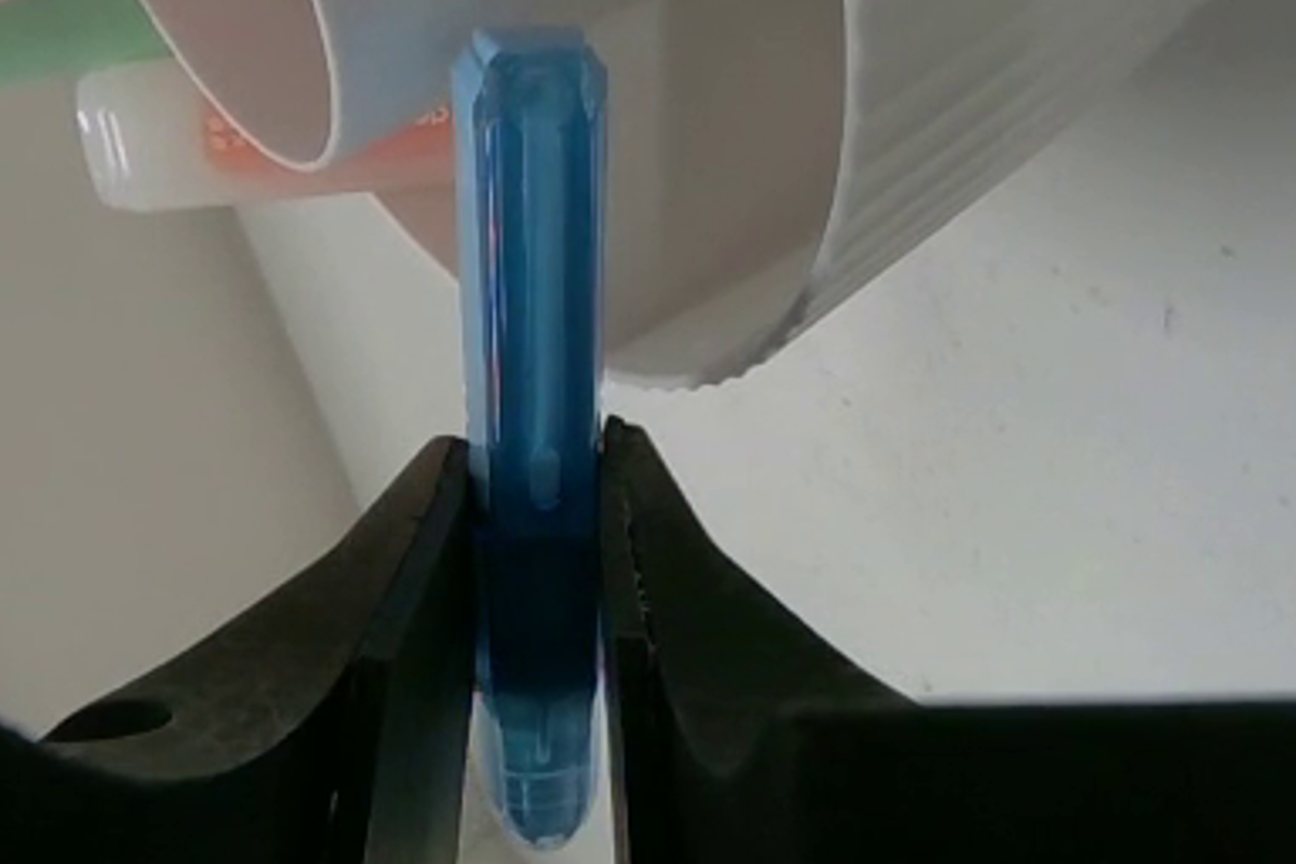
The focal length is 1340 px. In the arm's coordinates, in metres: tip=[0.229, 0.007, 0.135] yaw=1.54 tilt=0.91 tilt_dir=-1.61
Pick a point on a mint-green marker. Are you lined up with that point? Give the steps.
Mint-green marker: pixel (79, 21)
Going straight down, the gripper lands at: (703, 350)
Error right in the image ≈ -0.098 m
Error up in the image ≈ 0.004 m
Image right, in the arm's axes = (cos(yaw), sin(yaw)) = (cos(1.54), sin(1.54)) = (0.031, 1.000)
Image up, in the arm's axes = (-sin(yaw), cos(yaw)) = (-1.000, 0.031)
Move = error right × image right + error up × image up = -0.098 × (0.031, 1.000) + 0.004 × (-1.000, 0.031) = (-0.007, -0.098) m
Target = tip + move = (0.229, 0.007) + (-0.007, -0.098) = (0.222, -0.091) m
Distance to move = √((-0.007)² + (-0.098)²) = 0.098 m
Lined up (within 0.02 m)? 0.098 ≥ 0.02, so no
